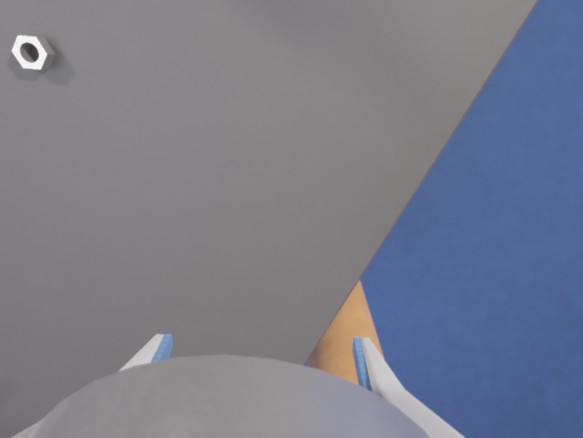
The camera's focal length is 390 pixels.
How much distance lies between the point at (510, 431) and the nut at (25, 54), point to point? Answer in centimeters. ~184.0 cm
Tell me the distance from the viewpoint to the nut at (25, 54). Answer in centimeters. ~21.5 cm
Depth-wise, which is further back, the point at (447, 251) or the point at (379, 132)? the point at (447, 251)
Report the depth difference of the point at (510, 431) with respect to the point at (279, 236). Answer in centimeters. ~122.9 cm
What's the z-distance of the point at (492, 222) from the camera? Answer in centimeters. ~116.3 cm
